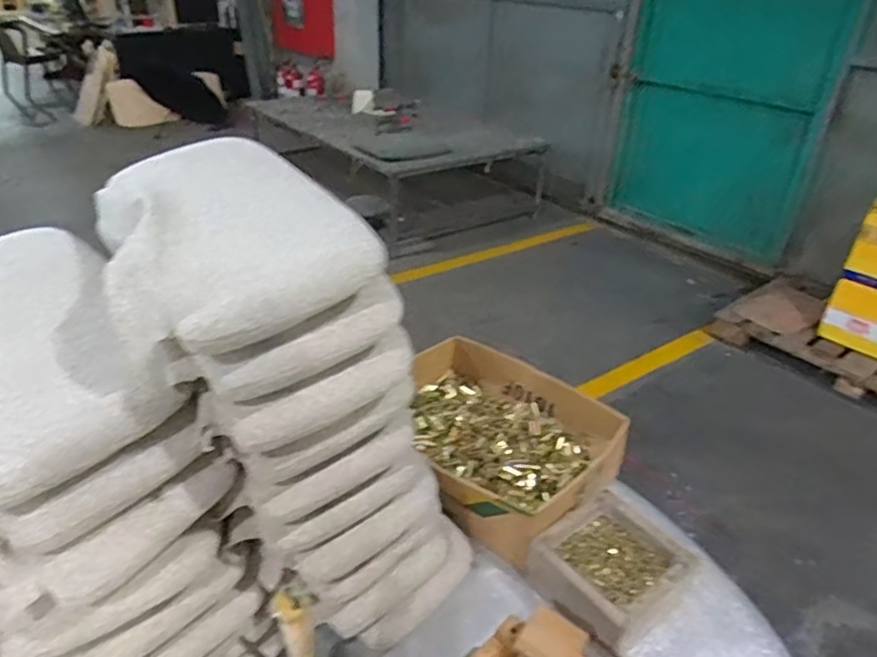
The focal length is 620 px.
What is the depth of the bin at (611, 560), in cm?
85.7
